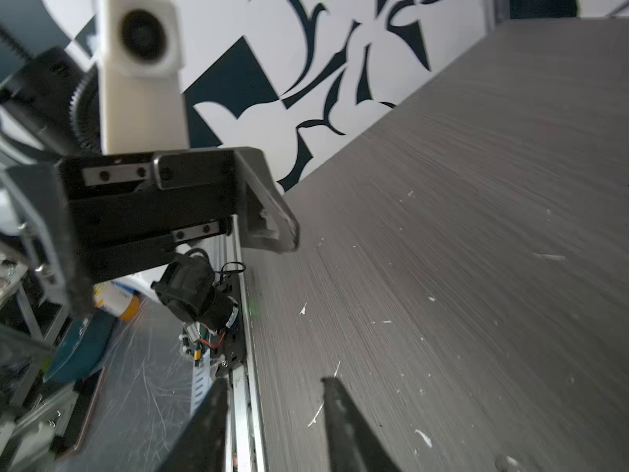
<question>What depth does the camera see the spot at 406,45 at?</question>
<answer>63.5 cm</answer>
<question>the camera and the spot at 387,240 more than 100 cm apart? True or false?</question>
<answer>false</answer>
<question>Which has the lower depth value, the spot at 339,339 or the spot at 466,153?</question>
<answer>the spot at 339,339</answer>
